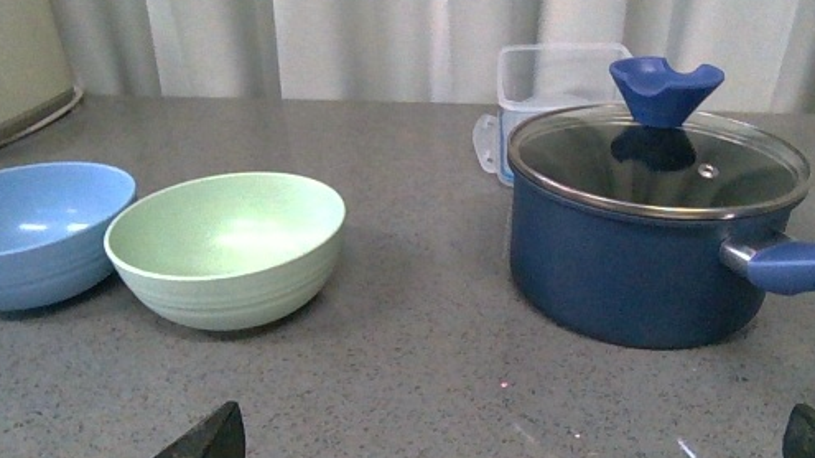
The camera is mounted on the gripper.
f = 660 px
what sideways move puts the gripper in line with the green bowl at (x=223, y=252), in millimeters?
About 161 mm left.
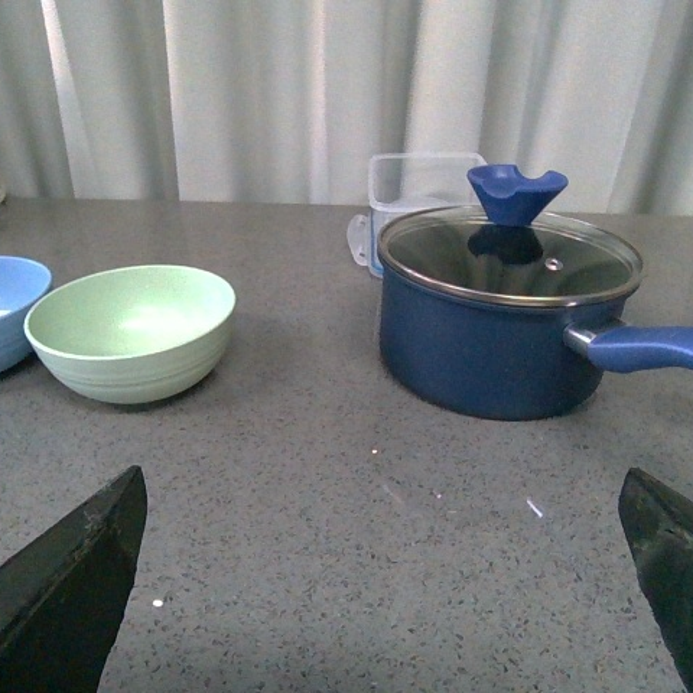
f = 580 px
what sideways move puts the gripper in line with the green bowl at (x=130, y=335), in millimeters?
About 160 mm left.
